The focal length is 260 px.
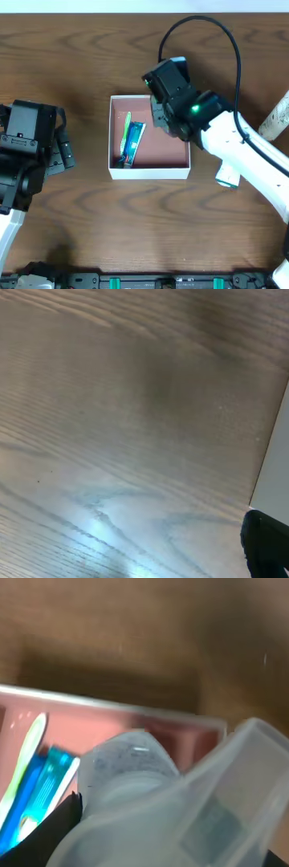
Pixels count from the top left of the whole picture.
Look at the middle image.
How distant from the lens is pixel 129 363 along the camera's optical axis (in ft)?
1.074

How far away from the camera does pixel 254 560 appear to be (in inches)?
3.51

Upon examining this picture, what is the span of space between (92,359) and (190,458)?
173mm

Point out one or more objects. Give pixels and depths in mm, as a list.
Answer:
- box wall (279, 449): 294 mm

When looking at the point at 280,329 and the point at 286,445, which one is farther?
the point at 280,329

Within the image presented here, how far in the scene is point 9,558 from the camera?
313mm

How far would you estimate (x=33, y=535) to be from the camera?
314 millimetres

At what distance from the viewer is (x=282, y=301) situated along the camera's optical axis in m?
0.331

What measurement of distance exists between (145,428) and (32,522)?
185 millimetres

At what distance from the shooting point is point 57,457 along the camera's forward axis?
0.320 m

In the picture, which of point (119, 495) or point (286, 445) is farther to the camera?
point (119, 495)

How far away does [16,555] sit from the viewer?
1.026ft

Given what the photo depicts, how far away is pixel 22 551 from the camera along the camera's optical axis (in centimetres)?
31.3

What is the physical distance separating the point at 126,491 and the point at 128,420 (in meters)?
0.087

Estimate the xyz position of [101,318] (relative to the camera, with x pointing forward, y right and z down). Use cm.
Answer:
(33.1, -5.6, -14.7)

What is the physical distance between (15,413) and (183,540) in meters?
0.263

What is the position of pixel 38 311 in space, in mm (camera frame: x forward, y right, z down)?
(332, -141, -164)
